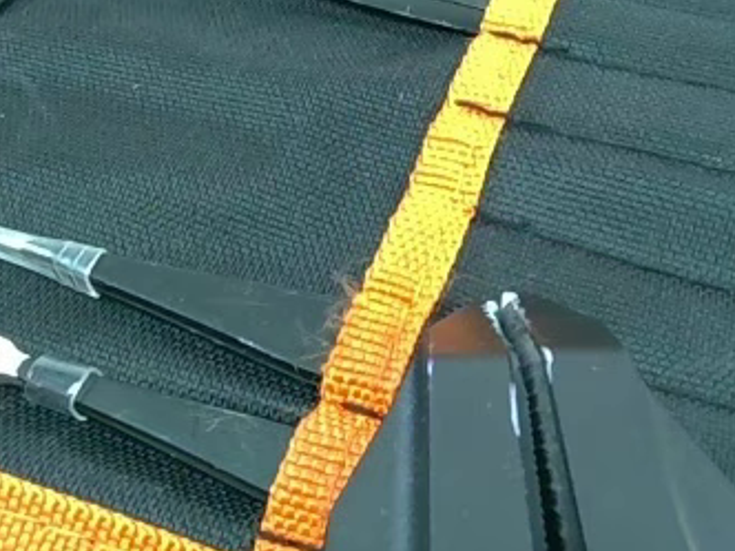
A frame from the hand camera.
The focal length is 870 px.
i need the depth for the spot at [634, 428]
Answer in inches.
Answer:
It's roughly 2.7 in from the lens.
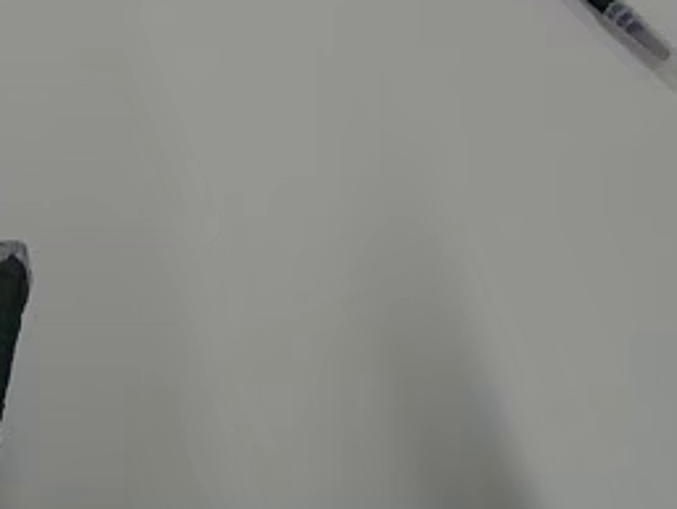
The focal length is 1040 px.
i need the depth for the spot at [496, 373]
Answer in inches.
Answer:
It's roughly 6.2 in from the lens.
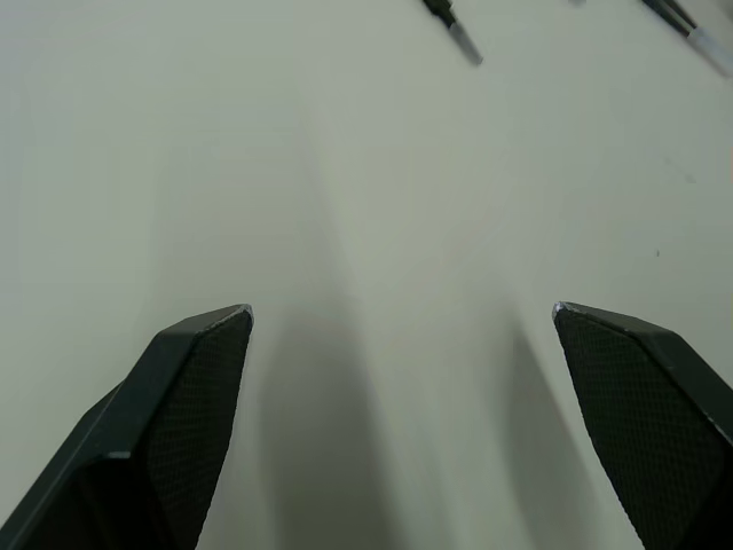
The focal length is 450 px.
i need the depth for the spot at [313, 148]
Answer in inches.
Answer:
It's roughly 5.8 in from the lens.
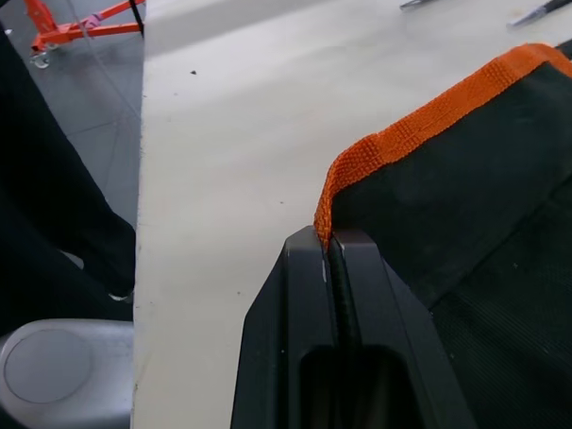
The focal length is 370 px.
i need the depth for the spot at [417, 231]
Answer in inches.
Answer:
It's roughly 4.3 in from the lens.
